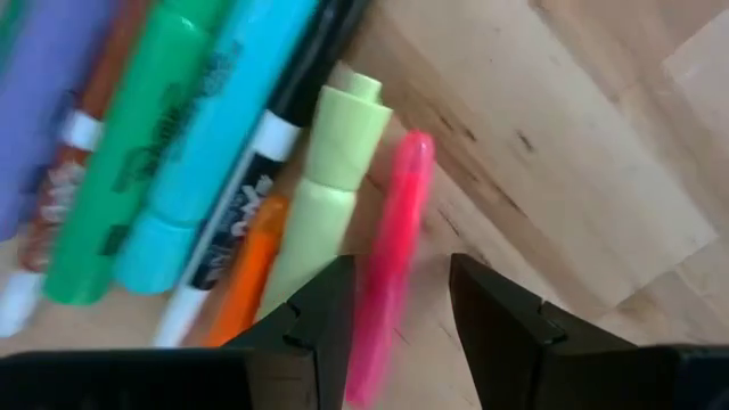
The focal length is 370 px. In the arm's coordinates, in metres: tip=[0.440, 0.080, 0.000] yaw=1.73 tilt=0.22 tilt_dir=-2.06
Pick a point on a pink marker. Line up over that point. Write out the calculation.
Pink marker: pixel (392, 228)
Going straight down, the gripper lands at: (406, 268)
Offset right in the picture ~ -0.004 m
Offset up in the picture ~ 0.012 m
Picture right, in the arm's axes = (cos(yaw), sin(yaw)) = (cos(1.73), sin(1.73)) = (-0.159, 0.987)
Picture up, in the arm's axes = (-sin(yaw), cos(yaw)) = (-0.987, -0.159)
Move = offset right * picture right + offset up * picture up = -0.004 * (-0.159, 0.987) + 0.012 * (-0.987, -0.159) = (-0.011, -0.006) m
Target = tip + move = (0.440, 0.080) + (-0.011, -0.006) = (0.429, 0.074) m
Length of the move = sqrt((-0.011)**2 + (-0.006)**2) = 0.013 m
Lined up before the move (within 0.02 m)? 0.013 < 0.02, so yes
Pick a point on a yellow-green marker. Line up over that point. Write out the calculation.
Yellow-green marker: pixel (325, 181)
Going straight down, the gripper lands at: (406, 268)
Offset right in the picture ~ -0.021 m
Offset up in the picture ~ 0.027 m
Picture right, in the arm's axes = (cos(yaw), sin(yaw)) = (cos(1.73), sin(1.73)) = (-0.159, 0.987)
Picture up, in the arm's axes = (-sin(yaw), cos(yaw)) = (-0.987, -0.159)
Move = offset right * picture right + offset up * picture up = -0.021 * (-0.159, 0.987) + 0.027 * (-0.987, -0.159) = (-0.023, -0.025) m
Target = tip + move = (0.440, 0.080) + (-0.023, -0.025) = (0.417, 0.055) m
Length of the move = sqrt((-0.023)**2 + (-0.025)**2) = 0.034 m
Lined up before the move (within 0.02 m)? 0.034 >= 0.02, so no
